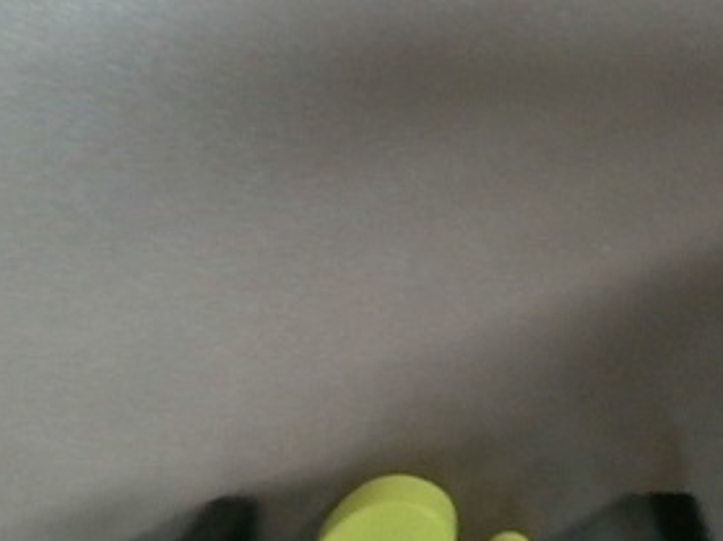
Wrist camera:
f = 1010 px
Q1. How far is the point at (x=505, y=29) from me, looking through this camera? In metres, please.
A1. 0.13 m

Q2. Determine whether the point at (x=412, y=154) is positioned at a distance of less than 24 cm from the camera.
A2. yes

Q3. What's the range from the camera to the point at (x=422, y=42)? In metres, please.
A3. 0.13 m

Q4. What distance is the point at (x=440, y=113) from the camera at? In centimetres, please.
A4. 14 cm

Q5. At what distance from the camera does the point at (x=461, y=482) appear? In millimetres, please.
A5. 152 mm

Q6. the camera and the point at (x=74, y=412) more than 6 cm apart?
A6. yes

